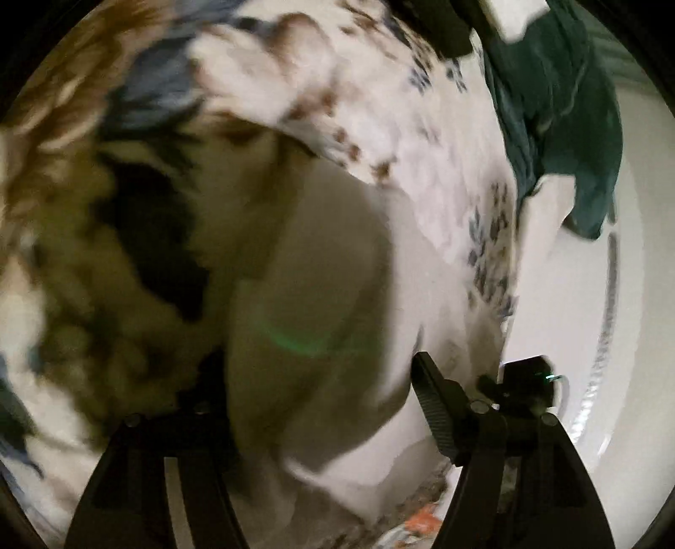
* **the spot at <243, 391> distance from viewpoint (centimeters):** 8.2
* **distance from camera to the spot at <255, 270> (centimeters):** 9.2
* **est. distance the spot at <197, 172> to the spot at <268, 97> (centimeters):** 4.5
